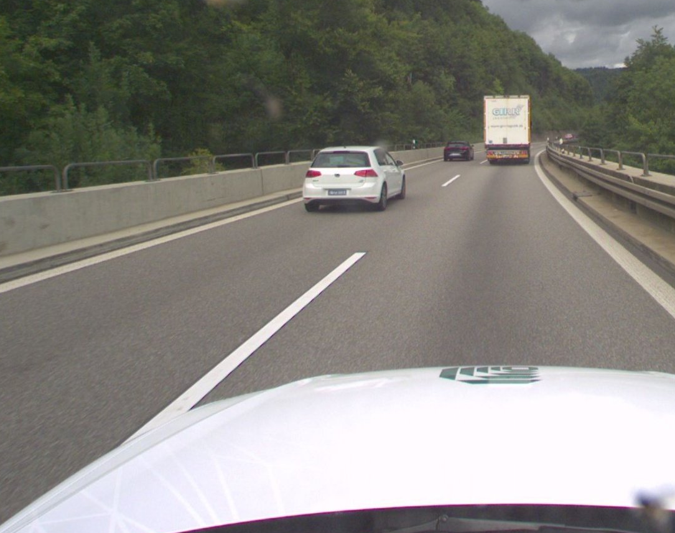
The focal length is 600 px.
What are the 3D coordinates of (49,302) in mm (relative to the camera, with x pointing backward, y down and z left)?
(-6803, 257, 2636)

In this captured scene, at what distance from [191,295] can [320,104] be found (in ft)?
91.1

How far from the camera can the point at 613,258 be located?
7.21 meters

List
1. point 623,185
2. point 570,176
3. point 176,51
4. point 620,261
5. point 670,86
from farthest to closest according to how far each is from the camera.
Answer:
1. point 670,86
2. point 176,51
3. point 570,176
4. point 623,185
5. point 620,261

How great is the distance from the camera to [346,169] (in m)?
11.9

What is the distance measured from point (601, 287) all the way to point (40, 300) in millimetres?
5571

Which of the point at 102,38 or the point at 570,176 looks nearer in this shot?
the point at 570,176

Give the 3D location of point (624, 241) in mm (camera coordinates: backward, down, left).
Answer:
(-8333, -280, -4201)

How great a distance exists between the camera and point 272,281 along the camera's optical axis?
23.1ft

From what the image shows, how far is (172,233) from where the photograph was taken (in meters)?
11.1

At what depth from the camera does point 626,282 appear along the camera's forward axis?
20.0ft

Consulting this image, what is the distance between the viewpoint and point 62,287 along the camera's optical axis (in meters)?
7.47

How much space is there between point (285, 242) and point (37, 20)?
27339mm

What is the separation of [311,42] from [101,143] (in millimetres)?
15323

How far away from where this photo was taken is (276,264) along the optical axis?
314 inches

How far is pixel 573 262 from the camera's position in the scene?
280 inches

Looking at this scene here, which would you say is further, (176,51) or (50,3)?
(176,51)

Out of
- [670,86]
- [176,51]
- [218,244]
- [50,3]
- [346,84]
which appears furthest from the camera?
[670,86]

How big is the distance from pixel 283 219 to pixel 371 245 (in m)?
3.84

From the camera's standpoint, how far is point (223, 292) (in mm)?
6592

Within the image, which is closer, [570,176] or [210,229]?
[210,229]

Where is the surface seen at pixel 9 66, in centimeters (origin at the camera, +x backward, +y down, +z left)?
(-2462, -742, 1171)

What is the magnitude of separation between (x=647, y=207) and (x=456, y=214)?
155 inches
